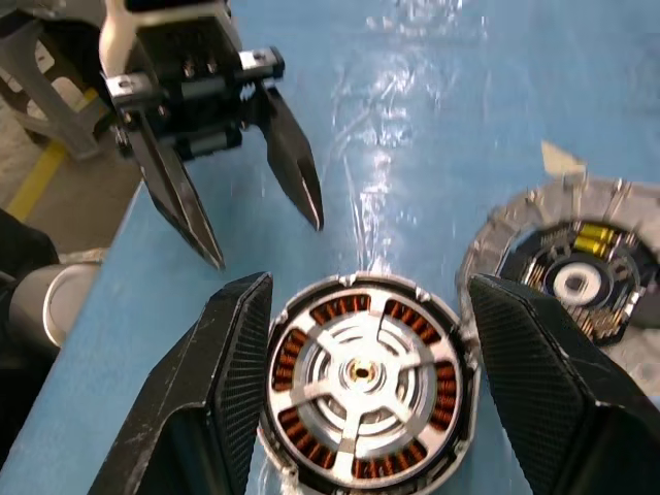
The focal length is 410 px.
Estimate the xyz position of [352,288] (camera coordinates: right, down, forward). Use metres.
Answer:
(0.012, 0.019, 0.194)

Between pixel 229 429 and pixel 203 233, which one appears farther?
pixel 203 233

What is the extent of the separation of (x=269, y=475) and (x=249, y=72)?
0.638ft

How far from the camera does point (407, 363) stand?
176mm

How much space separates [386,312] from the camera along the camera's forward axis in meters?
0.190

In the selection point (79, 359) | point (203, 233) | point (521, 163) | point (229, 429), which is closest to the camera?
point (229, 429)

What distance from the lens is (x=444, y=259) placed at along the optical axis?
0.247 m

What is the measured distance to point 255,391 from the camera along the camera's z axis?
0.269 feet

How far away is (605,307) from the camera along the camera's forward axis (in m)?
0.153

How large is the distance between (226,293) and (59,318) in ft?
1.050

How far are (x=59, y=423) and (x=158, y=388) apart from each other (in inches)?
7.96

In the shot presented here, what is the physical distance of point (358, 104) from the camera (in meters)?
0.326

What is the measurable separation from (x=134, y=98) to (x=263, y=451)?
17.5 centimetres

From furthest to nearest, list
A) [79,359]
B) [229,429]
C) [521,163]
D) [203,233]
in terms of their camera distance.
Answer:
1. [521,163]
2. [79,359]
3. [203,233]
4. [229,429]

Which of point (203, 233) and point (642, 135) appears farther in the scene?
point (642, 135)

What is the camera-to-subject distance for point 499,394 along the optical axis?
0.090 metres

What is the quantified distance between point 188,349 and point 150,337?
0.607 ft

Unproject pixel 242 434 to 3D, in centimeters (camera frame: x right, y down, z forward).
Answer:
(-1.5, 3.4, 7.3)

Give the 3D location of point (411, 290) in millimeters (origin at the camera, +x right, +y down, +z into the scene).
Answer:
(40, 19, 192)

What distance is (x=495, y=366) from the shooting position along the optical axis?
9.2cm

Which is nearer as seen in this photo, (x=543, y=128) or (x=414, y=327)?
(x=414, y=327)

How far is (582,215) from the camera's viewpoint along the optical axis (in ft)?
0.556

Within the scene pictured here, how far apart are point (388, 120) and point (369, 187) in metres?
0.069
